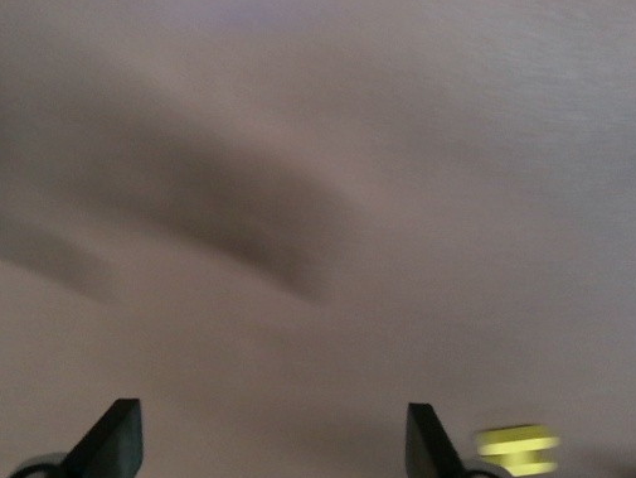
1. Need depth of the yellow letter at (518, 448) from the camera.
A) 0.249 meters B) 0.141 meters
A)
2. which of the point at (198, 76) and the point at (247, 269) does the camera see from farther away
A) the point at (198, 76) B) the point at (247, 269)
B)
3. how far is it the point at (372, 153) to the yellow letter at (518, 448)
A) 0.178 meters B) 0.727 meters C) 0.360 meters
A)
4. Can you tell how far the point at (29, 402) is from the camera?
A) 0.033 meters B) 0.226 meters C) 0.119 meters D) 0.063 meters
B)
